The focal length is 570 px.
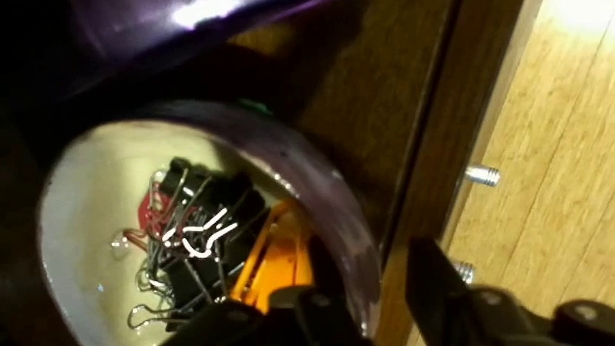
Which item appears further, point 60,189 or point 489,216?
point 489,216

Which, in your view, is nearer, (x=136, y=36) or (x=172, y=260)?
(x=136, y=36)

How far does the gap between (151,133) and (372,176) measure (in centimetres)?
6.8

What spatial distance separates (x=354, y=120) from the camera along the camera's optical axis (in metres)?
0.172

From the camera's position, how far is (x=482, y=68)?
0.161 m

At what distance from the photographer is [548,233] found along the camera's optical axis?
1.284 metres

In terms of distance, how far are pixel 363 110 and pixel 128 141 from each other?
7.0 centimetres

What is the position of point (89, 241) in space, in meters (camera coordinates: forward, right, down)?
(0.186, -0.074, 0.023)

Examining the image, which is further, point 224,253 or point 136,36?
point 224,253

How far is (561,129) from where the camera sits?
119.5 centimetres

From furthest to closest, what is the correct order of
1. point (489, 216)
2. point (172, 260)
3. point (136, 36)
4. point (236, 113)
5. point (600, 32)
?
point (489, 216), point (600, 32), point (172, 260), point (236, 113), point (136, 36)

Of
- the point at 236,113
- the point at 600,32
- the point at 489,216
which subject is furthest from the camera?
the point at 489,216

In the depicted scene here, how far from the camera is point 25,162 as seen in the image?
0.235m

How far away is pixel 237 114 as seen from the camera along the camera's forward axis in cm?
15.9

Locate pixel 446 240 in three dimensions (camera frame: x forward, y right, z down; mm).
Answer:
(204, 49, 24)

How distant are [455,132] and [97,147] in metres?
0.105

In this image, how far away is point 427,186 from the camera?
18.0cm

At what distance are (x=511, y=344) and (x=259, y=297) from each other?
0.270ft

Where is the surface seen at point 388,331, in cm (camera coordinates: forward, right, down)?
(20.6, 3.0, 5.8)

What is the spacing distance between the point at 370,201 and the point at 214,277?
0.056 m

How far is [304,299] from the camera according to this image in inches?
4.95

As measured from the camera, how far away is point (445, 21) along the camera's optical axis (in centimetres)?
15.4

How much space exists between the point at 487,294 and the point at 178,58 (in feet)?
0.307
